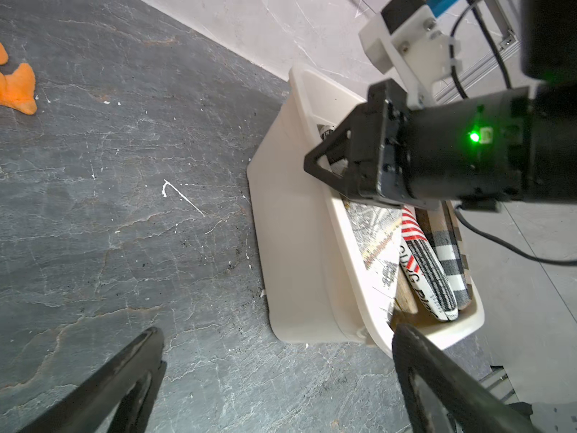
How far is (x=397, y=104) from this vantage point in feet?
0.490

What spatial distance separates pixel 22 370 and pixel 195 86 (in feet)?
1.341

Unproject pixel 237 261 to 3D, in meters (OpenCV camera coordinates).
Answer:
(-0.071, 0.056, 0.331)

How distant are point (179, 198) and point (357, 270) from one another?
24.2 centimetres

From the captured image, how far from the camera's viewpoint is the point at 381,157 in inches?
5.66

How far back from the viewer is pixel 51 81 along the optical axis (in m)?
0.280

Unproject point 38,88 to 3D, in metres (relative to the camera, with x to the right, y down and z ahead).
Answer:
(-0.295, -0.142, 0.268)

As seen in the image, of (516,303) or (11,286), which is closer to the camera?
(11,286)

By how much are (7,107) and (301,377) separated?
1.454ft

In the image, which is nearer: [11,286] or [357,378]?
[11,286]

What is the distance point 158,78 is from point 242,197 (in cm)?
22.9

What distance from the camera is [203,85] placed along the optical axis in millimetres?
433

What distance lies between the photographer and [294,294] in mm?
283

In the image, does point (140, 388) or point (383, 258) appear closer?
point (140, 388)

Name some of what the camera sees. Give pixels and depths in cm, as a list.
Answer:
- plaid case [449,254]: 30.1 cm

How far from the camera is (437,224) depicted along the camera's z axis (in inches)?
12.14

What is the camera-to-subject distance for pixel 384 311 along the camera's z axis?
21.2 centimetres

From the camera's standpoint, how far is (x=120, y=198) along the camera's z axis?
0.900 ft
